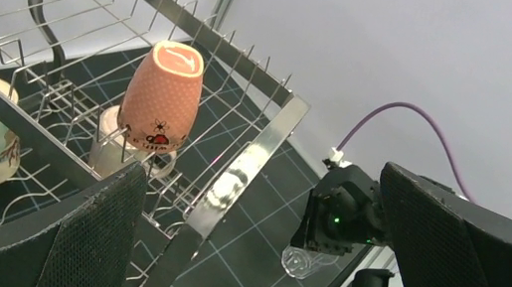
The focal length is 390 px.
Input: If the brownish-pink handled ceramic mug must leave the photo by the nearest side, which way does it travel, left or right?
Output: left
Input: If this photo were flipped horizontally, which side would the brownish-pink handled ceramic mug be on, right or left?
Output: right
